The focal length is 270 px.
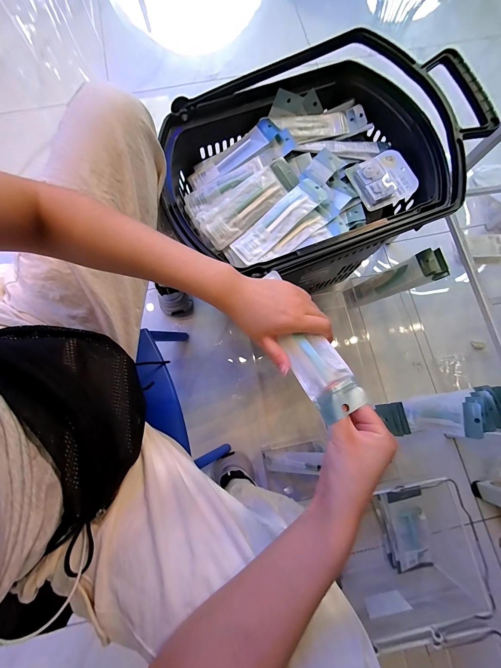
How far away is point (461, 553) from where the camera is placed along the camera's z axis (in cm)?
63.6

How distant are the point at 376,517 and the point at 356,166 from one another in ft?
2.644

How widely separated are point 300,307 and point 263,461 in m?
0.539

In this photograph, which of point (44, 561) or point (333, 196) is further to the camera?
point (333, 196)

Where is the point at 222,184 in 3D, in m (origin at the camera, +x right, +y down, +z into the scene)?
(-0.053, -0.287, 0.527)

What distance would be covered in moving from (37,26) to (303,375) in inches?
93.92

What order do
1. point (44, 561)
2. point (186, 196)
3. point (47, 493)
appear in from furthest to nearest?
point (186, 196), point (44, 561), point (47, 493)

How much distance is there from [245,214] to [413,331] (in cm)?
58.7

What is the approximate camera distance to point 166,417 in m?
0.479

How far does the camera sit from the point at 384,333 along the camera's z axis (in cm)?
79.2

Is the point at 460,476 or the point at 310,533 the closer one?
the point at 310,533

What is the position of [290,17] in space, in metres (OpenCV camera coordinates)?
(0.197, -1.566, 1.354)

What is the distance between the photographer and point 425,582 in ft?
2.108

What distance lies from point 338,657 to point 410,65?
81.4 cm

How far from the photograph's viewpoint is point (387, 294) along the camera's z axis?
0.601m

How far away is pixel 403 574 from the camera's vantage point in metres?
0.616

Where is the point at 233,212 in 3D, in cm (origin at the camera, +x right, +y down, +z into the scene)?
(-3.1, -21.7, 49.1)

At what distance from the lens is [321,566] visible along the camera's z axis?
0.220m

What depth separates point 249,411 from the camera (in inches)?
28.70

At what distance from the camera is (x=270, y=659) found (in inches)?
8.07

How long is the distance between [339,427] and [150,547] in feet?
0.777

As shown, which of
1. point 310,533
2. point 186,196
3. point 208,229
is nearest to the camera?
point 310,533

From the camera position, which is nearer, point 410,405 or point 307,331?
point 307,331
